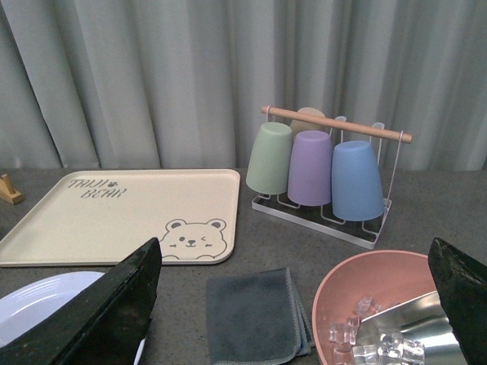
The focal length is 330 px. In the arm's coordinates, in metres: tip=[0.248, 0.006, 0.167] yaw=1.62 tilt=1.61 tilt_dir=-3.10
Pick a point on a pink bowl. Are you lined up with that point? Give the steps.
Pink bowl: at (393, 277)
Spot straight below the gripper: below the image
Gap right in the image ≈ 0.144 m
Gap up in the image ≈ 0.207 m
Image right, in the arm's axes = (cos(yaw), sin(yaw)) = (cos(1.62), sin(1.62)) = (-0.049, 0.999)
Image up, in the arm's axes = (-sin(yaw), cos(yaw)) = (-0.999, -0.049)
Move = gap right × image right + gap up × image up = 0.144 × (-0.049, 0.999) + 0.207 × (-0.999, -0.049) = (-0.214, 0.134) m
Goal = tip + move = (0.248, 0.006) + (-0.214, 0.134) = (0.034, 0.140) m
Length of the move = √((-0.214)² + 0.134²) = 0.252 m
Lined up (within 0.02 m)? 0.252 ≥ 0.02, so no
